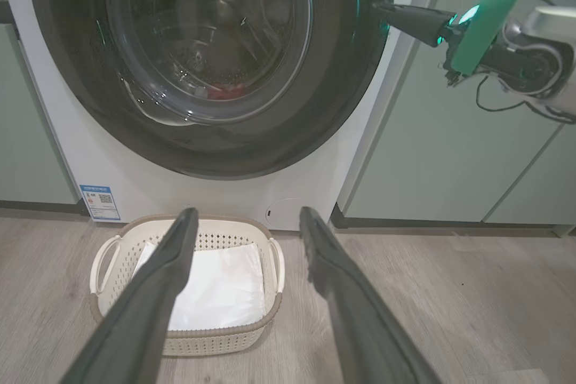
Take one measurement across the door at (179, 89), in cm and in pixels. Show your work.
Physical size ≈ 47.6 cm
Edges: (71, 89), (365, 89)
Apparent size = 365 − 71 = 294 px
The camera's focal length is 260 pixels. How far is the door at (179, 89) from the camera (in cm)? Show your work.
Depth = focal length × physical size / apparent size = 260 × 47.6 / 294 = 42.1 cm
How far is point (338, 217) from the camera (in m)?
0.729
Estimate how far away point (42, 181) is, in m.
0.585
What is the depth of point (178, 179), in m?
0.586
